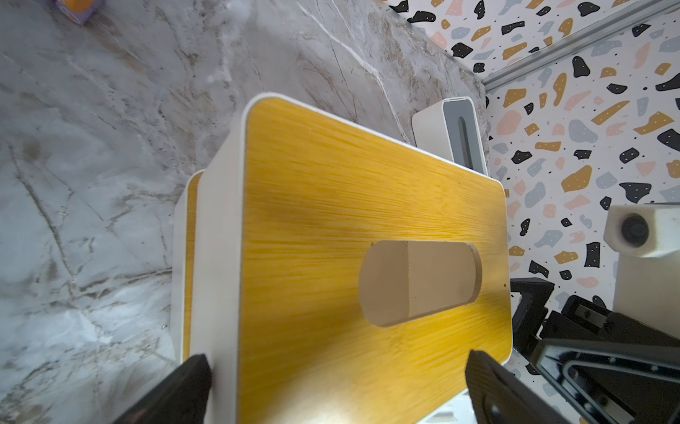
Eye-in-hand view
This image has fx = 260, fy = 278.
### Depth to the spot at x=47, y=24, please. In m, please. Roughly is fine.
0.19 m

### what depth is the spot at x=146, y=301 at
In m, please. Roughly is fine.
0.21 m

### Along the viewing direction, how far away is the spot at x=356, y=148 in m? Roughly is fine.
0.11 m

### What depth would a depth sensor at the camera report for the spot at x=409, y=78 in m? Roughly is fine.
0.47 m

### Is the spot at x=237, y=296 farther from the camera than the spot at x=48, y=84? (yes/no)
No

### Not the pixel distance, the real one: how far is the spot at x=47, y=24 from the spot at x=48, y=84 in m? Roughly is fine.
0.04 m

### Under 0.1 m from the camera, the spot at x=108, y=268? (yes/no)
No

